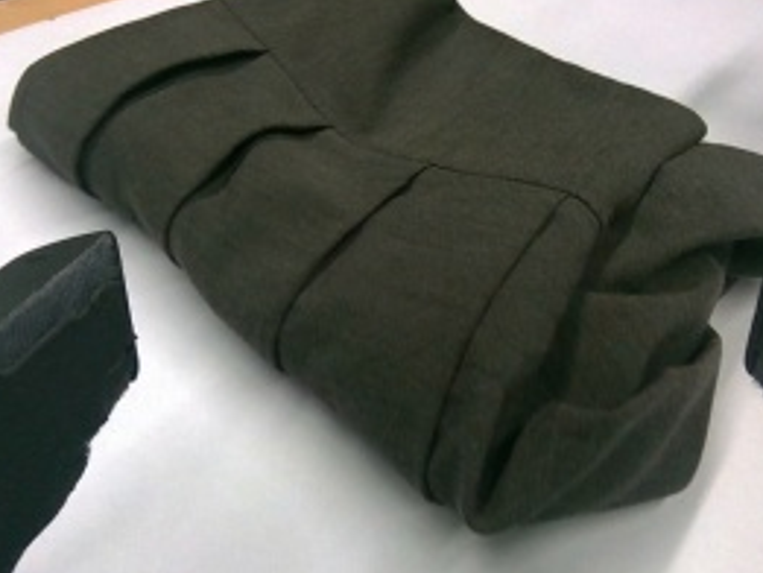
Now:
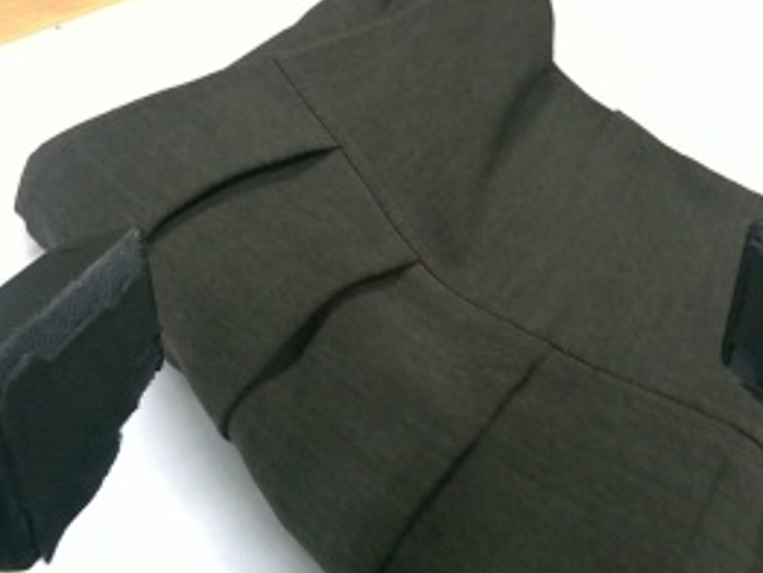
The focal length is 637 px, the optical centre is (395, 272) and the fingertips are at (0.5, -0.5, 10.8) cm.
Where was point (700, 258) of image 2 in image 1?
[572, 125]
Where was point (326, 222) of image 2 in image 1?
[253, 95]
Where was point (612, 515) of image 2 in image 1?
[461, 251]
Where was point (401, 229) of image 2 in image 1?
[317, 105]
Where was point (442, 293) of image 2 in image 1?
[347, 146]
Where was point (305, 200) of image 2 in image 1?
[239, 85]
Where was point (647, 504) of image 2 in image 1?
[489, 240]
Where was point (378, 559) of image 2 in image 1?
[281, 307]
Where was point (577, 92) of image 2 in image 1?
[477, 24]
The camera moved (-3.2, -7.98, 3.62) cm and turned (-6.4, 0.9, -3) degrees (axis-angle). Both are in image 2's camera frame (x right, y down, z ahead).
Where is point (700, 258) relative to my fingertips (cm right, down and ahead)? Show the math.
Same point in image 1: (572, 125)
Lens distortion: small
Corrected for the turn = (572, 125) rotated by (6.4, -0.9, 3) degrees = (576, 58)
Shift in y = 58 − 258 = -200 px
Pixels from centre = 58 − 272 = -214 px
Depth = (focal length × move down − pixels from centre × move ahead) / shift = (637 × (-7.98) − (-214) × 3.62) / (-200) = (-5083.26 − (-774.68)) / (-200) = -4308.58 / (-200) = 21.5 cm
Right of the camera = (x − centre x) × depth / focal length = (700 − 395) × 21.5 / 637 = 10.3 cm
Down from the camera = (y − centre y) × depth / focal length = (258 − 272) × 21.5 / 637 = -0.5 cm
From the fingertips = (right, down, depth) − fingertips = (10.3, -0.5, 21.5) − (0.5, -0.5, 10.8) = (9.8, 0.0, 10.7) cm
If I closed now, would that point be between the fingertips? no
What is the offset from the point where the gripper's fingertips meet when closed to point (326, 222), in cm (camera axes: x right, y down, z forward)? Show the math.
Same point in image 1: (253, 95)
Lens distortion: small
Corrected for the turn = (253, 95) rotated by (6.4, -0.9, 3) degrees = (248, 7)
Shift in y = 7 − 222 = -215 px
Pixels from centre = 7 − 272 = -265 px
Depth = (focal length × move down − pixels from centre × move ahead) / shift = (637 × (-7.98) − (-265) × 3.62) / (-215) = (-5083.26 − (-959.3)) / (-215) = -4123.96 / (-215) = 19.2 cm
Right of the camera = (x − centre x) × depth / focal length = (326 − 395) × 19.2 / 637 = -2.1 cm
Down from the camera = (y − centre y) × depth / focal length = (222 − 272) × 19.2 / 637 = -1.5 cm
From the fingertips = (right, down, depth) − fingertips = (-2.1, -1.5, 19.2) − (0.5, -0.5, 10.8) = (-2.6, -1.0, 8.4) cm
If I closed now, would that point be between the fingertips? no
